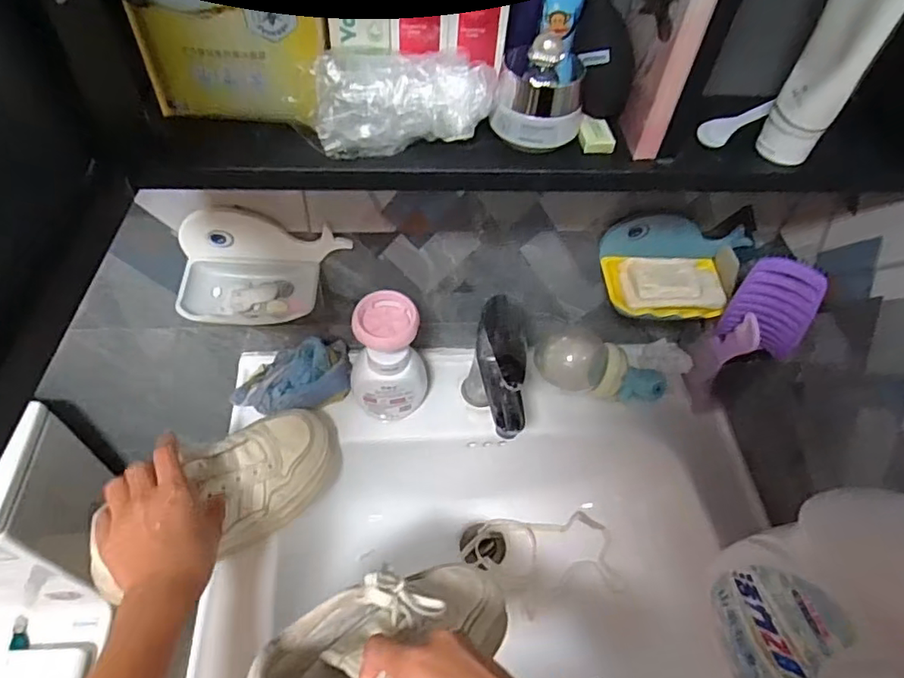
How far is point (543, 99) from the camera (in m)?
0.366
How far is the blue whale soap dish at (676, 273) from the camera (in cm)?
59.7
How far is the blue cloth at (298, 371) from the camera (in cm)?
66.6
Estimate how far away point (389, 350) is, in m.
0.592
